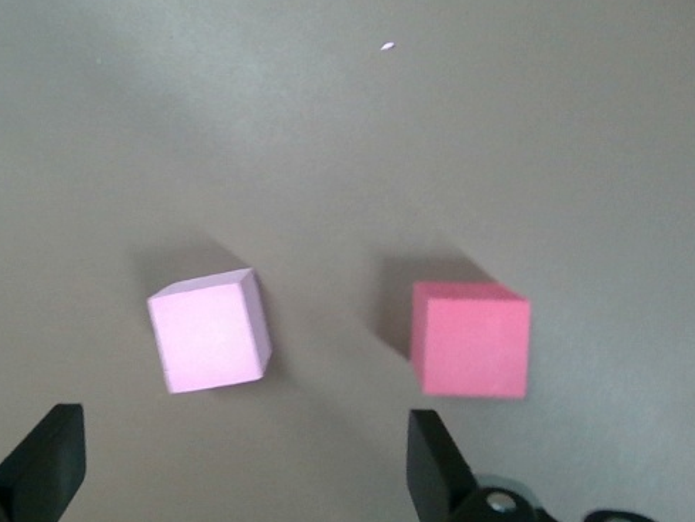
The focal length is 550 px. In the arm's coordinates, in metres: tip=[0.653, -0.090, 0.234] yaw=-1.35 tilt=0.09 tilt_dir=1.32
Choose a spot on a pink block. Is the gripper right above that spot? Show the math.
Pink block: pixel (209, 319)
Going straight down, the gripper lands at: (295, 300)
Error right in the picture ≈ -0.051 m
Error up in the picture ≈ -0.002 m
Picture right, in the arm's axes = (cos(yaw), sin(yaw)) = (cos(-1.35), sin(-1.35)) = (0.219, -0.976)
Picture up, in the arm's axes = (-sin(yaw), cos(yaw)) = (0.976, 0.219)
Move = error right · picture right + error up · picture up = -0.051 · (0.219, -0.976) + (-0.002) · (0.976, 0.219) = (-0.013, 0.049) m
Goal = tip + move = (0.653, -0.090) + (-0.013, 0.049) = (0.640, -0.041) m
Length of the move = √((-0.013)² + 0.049²) = 0.051 m
Lined up (within 0.02 m)? 0.051 ≥ 0.02, so no
